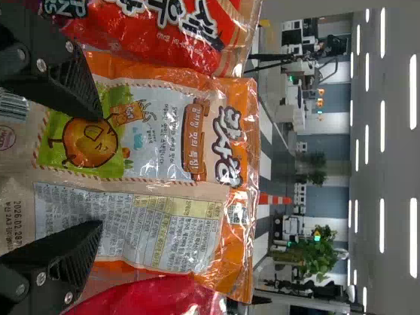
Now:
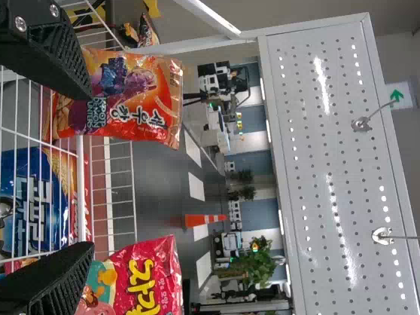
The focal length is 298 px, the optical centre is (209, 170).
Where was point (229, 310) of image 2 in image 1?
[281, 301]
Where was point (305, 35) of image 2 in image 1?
out of view
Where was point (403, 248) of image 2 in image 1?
out of view
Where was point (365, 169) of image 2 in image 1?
out of view
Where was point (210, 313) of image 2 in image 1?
[259, 299]
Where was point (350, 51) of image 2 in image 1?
out of view
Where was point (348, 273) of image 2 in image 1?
out of view
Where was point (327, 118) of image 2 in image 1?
out of view
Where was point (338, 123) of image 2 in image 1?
out of view
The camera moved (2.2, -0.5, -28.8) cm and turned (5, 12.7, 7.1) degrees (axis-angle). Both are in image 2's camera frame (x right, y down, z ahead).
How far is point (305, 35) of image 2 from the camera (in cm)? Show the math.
In image 1: out of view, so can't triangulate
Estimated depth ~ 50.6 cm
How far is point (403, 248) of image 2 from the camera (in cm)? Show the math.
In image 1: out of view, so can't triangulate
Estimated depth ~ 44.7 cm
